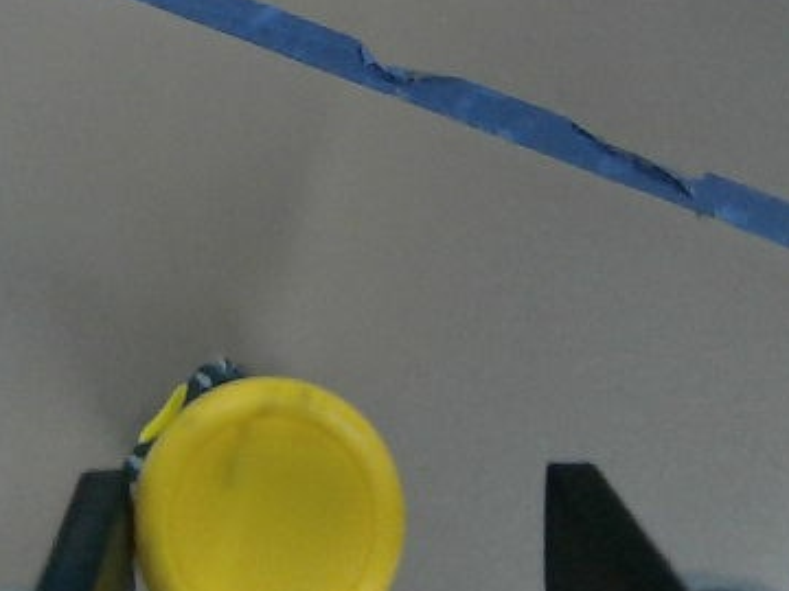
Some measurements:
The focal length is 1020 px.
the yellow button vertical displacement from fingertip boresight, wrist camera (cm) ... up: 1
L/R of the yellow button w.r.t. gripper ... left
